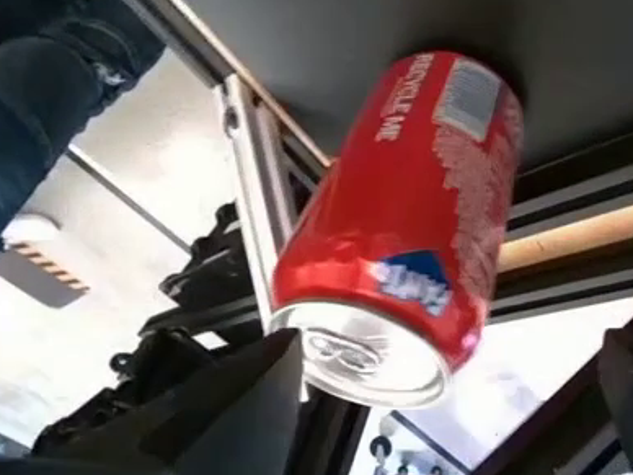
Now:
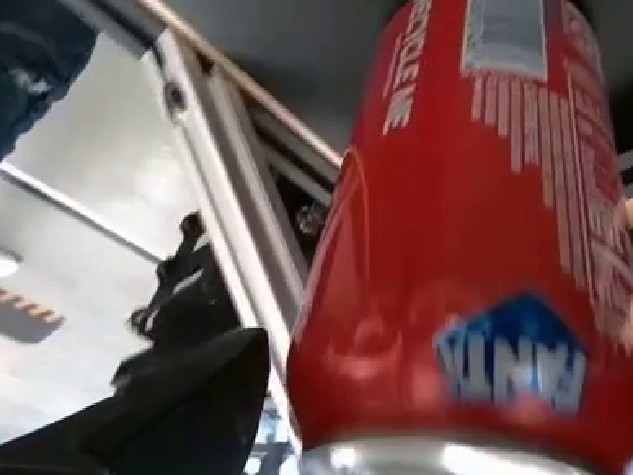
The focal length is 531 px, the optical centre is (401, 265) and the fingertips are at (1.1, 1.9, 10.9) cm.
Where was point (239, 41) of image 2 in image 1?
[282, 83]
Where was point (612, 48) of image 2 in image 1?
[531, 131]
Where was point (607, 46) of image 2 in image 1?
[529, 130]
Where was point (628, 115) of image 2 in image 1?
[527, 179]
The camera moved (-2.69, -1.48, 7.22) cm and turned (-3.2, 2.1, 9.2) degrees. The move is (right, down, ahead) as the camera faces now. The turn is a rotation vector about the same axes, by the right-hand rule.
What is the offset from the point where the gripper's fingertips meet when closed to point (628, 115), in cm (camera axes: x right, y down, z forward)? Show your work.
Match in image 1: (527, 179)
Lens distortion: small
With the camera's turn undone = (527, 179) rotated by (3.2, -2.1, -9.2) degrees = (490, 131)
Disparity in x = 490 - 628 = -138 px
Pixels from centre = 490 - 401 = 89 px
Depth = (focal length · move right - pixels from centre · move ahead) / disparity = (531 · (-2.69) - 89 · 7.22) / (-138) = (-1428.39 - 642.58) / (-138) = -2070.97 / (-138) = 15.0 cm
Right of the camera = (x - centre x) · depth / focal length = (628 - 401) · 15.0 / 531 = 6.4 cm
Down from the camera = (y - centre y) · depth / focal length = (115 - 265) · 15.0 / 531 = -4.2 cm
From the fingertips = (right, down, depth) - fingertips = (6.4, -4.2, 15.0) - (1.1, 1.9, 10.9) = (5.3, -6.1, 4.1) cm
Would closing now pinch that exact spot? no
